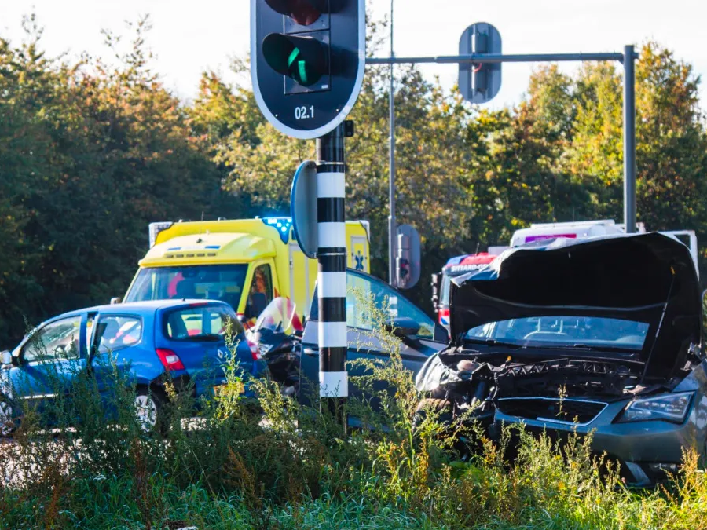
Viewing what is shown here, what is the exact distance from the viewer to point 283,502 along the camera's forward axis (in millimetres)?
6031

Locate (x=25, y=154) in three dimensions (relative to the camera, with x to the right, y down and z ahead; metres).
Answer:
(-8.98, -3.03, 30.42)

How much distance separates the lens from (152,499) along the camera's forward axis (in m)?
5.44

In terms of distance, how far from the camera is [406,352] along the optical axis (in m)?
9.87

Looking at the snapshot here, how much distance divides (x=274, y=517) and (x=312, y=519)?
0.19 meters

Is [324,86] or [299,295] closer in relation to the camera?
[324,86]

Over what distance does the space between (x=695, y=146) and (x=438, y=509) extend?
43358mm

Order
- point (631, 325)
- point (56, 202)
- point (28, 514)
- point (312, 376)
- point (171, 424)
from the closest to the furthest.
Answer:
point (28, 514)
point (171, 424)
point (631, 325)
point (312, 376)
point (56, 202)

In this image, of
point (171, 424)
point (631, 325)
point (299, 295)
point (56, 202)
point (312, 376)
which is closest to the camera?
point (171, 424)

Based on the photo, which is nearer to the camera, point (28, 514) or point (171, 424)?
point (28, 514)

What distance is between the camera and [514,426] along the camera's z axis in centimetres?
700

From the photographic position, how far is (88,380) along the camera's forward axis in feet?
21.7

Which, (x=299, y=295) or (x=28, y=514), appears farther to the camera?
(x=299, y=295)

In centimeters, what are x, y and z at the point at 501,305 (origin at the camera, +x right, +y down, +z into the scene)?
(117, 32, 877)

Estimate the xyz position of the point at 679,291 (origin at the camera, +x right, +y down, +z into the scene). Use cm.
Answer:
(234, 19, 798)

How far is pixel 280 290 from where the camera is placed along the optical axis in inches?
663

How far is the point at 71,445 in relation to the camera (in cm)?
611

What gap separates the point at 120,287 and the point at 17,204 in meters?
4.04

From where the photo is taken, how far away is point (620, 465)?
23.5 feet

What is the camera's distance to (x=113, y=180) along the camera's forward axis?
115ft

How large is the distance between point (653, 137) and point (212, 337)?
123 feet

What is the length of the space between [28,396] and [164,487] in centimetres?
106

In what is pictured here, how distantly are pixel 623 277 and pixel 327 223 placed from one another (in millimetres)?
2461
